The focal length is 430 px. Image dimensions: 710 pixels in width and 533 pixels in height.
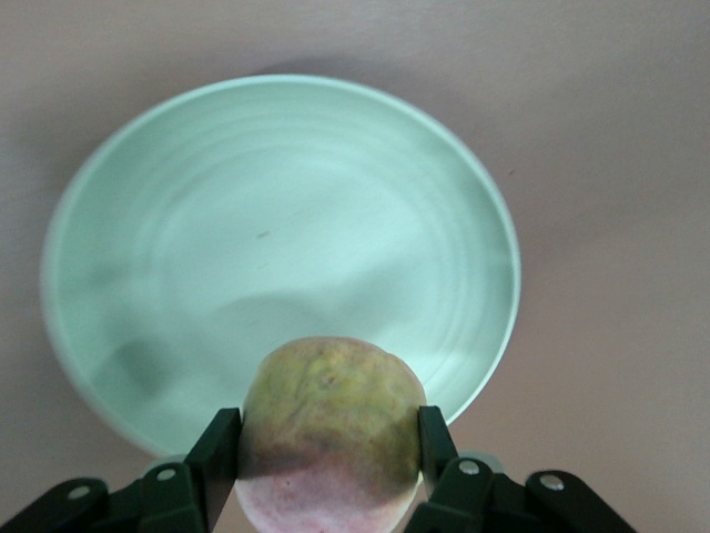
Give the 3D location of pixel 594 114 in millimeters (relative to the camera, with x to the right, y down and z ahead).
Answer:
(116, -75, 209)

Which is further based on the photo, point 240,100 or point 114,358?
point 114,358

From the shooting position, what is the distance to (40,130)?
0.19 m

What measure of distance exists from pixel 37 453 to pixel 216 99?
0.24 meters

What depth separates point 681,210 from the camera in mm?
237

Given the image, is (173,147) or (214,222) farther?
(214,222)

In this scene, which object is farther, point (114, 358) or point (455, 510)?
point (114, 358)

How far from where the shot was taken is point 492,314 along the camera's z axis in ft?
0.75

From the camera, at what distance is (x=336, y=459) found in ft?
0.41

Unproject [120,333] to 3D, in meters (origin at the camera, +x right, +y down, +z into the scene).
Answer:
(-0.122, 0.034, 0.220)

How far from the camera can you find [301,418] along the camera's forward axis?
0.13 m

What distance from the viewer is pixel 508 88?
20.0 cm

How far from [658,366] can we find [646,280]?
7.3 cm

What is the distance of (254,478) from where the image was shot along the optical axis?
0.13 metres

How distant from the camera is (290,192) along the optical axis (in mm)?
206

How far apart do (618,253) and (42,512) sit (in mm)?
273

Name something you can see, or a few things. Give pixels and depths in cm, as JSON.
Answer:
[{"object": "green plate", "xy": [277, 244], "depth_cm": 21.7}, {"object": "peach", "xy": [331, 428], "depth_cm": 12.9}]

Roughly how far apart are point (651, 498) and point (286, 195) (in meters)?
0.38
